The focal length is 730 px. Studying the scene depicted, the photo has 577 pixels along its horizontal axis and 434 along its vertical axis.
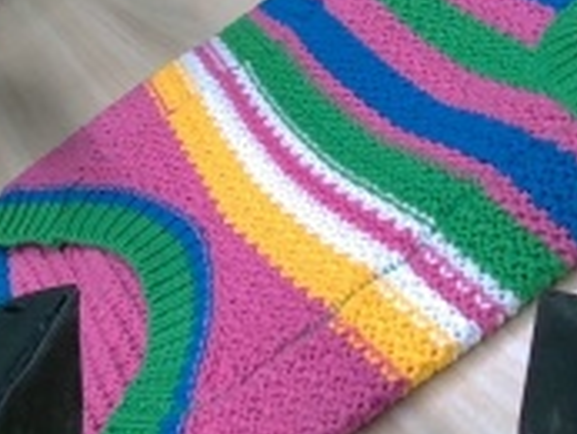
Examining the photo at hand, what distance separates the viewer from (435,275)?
176 millimetres

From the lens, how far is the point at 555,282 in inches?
6.69

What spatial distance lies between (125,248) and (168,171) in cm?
3.1

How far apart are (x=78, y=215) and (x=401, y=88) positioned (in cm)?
11.1

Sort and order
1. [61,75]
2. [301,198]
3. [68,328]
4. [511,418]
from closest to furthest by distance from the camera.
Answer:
[68,328] → [511,418] → [301,198] → [61,75]

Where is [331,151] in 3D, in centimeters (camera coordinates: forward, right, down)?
(21.7, 1.2, -1.9)

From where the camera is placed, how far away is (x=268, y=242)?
7.96 inches

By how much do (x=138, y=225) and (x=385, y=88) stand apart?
0.09 meters

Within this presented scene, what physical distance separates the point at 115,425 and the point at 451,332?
3.39 inches

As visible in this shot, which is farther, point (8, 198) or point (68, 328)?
point (8, 198)

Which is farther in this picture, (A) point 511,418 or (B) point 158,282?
(B) point 158,282

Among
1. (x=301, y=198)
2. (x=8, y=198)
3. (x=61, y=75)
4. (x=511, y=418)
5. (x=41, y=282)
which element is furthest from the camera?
(x=61, y=75)

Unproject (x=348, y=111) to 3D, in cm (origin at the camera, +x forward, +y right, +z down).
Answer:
(22.6, 1.8, -3.1)

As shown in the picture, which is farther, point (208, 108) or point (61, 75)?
point (61, 75)

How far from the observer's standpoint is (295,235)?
0.20 metres

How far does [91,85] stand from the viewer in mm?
304

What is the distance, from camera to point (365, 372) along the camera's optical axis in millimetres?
166

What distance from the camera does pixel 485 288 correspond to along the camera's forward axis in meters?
0.17

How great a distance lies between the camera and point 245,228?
0.21 m

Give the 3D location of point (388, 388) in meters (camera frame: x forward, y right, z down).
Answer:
(0.162, 0.022, 0.039)

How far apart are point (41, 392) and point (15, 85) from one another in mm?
280

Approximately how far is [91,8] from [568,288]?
0.26 metres

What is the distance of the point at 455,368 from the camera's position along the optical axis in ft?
0.55
